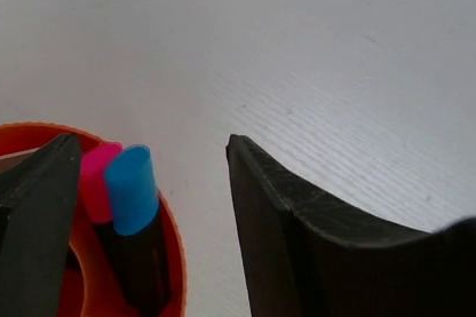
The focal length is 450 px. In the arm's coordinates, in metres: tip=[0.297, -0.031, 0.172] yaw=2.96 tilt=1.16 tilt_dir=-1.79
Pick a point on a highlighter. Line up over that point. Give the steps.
Highlighter: at (131, 180)
Going straight down, the gripper lands at: (150, 160)
Offset right in the picture ≈ -0.008 m
Offset up in the picture ≈ -0.008 m
Picture right, in the arm's axes = (cos(yaw), sin(yaw)) = (cos(2.96), sin(2.96)) = (-0.984, 0.181)
Picture up, in the arm's axes = (-sin(yaw), cos(yaw)) = (-0.181, -0.984)
Move = offset right × picture right + offset up × picture up = -0.008 × (-0.984, 0.181) + (-0.008) × (-0.181, -0.984) = (0.009, 0.006) m
New position = tip + move = (0.297, -0.031) + (0.009, 0.006) = (0.306, -0.025) m
Length of the move = √(0.009² + 0.006²) = 0.011 m
Already lined up (within 0.02 m)? 0.011 < 0.02, so yes
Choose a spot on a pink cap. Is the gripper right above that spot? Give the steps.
Pink cap: at (95, 161)
Going straight down, the gripper lands at: (150, 160)
Offset right in the picture ≈ -0.023 m
Offset up in the picture ≈ 0.000 m
Picture right, in the arm's axes = (cos(yaw), sin(yaw)) = (cos(2.96), sin(2.96)) = (-0.984, 0.181)
Picture up, in the arm's axes = (-sin(yaw), cos(yaw)) = (-0.181, -0.984)
Move = offset right × picture right + offset up × picture up = -0.023 × (-0.984, 0.181) + 0.000 × (-0.181, -0.984) = (0.023, -0.004) m
New position = tip + move = (0.297, -0.031) + (0.023, -0.004) = (0.320, -0.035) m
Length of the move = √(0.023² + (-0.004)²) = 0.023 m
Lined up (within 0.02 m)? 0.023 ≥ 0.02, so no
